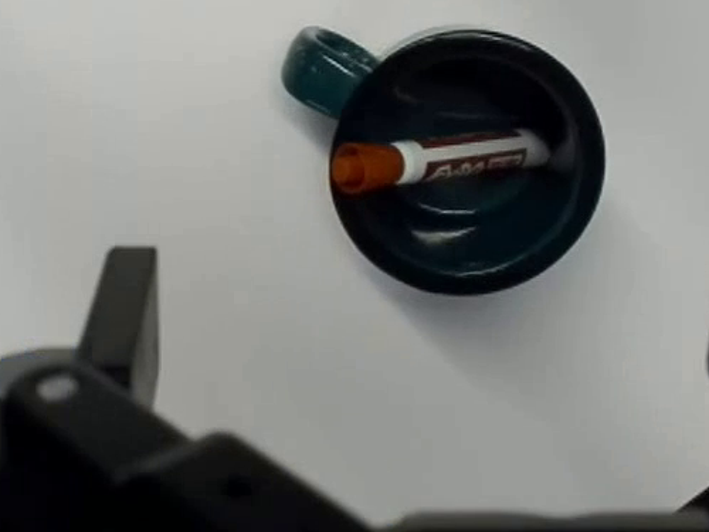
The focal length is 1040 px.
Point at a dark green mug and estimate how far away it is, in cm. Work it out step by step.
Position in the image: (491, 241)
Endpoints: (441, 292), (443, 30)
Apparent size = sqrt((443 - 441)^2 + (292 - 30)^2) = 262 px
Physical size ≈ 10.3 cm
Distance = focal length * physical size / apparent size = 1040 * 10.3 / 262 = 40.9 cm
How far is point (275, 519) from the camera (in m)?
0.088
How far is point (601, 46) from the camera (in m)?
0.467
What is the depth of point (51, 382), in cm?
11.5
